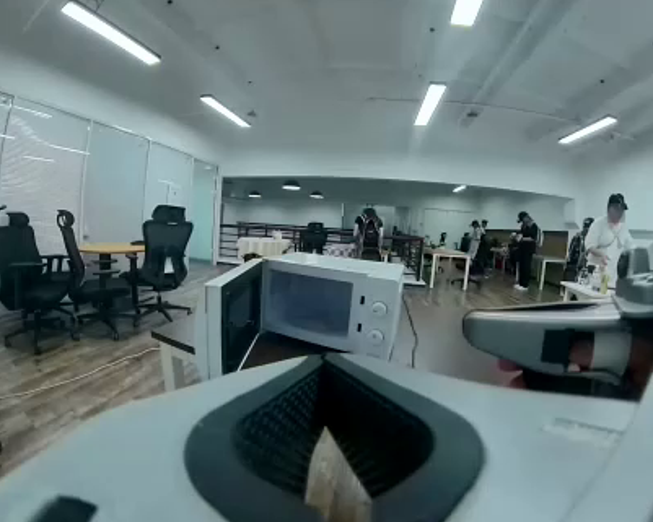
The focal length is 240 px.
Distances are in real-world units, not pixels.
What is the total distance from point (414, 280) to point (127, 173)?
18.279 feet

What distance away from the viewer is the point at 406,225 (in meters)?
5.775

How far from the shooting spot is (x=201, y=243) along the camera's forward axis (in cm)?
500.8

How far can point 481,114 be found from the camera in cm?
379.5

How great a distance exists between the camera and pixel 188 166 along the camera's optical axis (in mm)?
4207

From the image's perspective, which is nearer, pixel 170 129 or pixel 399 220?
pixel 170 129

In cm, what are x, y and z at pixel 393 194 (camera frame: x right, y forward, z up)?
(160.6, 565.1, 158.1)

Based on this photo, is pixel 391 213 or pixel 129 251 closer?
pixel 129 251

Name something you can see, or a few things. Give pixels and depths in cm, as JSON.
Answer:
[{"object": "microwave", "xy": [334, 304], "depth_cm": 74.6}]

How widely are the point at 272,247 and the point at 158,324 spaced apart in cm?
234.5

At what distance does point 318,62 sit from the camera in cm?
312.0

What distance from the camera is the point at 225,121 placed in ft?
15.374

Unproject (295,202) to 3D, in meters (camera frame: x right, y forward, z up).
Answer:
(-0.767, 5.976, 1.463)

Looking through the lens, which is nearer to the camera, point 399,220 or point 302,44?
point 302,44

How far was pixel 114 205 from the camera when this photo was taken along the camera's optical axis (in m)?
2.835

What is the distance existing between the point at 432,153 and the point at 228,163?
14.771ft

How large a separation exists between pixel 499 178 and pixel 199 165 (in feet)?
20.680

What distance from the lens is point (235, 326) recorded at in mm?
566
